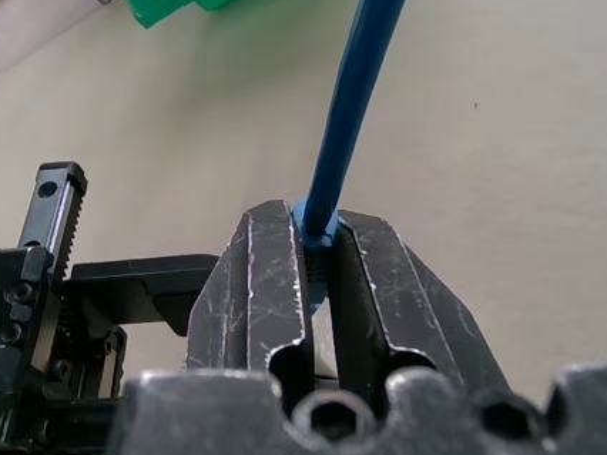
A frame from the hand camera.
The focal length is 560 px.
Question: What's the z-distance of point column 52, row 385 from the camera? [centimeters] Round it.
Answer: 13 cm

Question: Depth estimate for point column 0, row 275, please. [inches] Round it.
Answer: 5 in

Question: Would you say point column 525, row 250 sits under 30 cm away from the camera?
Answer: Yes

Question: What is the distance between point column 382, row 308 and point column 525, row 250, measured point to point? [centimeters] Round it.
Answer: 8 cm

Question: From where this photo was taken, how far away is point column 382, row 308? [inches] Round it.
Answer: 3 in

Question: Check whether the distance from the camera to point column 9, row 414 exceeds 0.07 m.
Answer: Yes

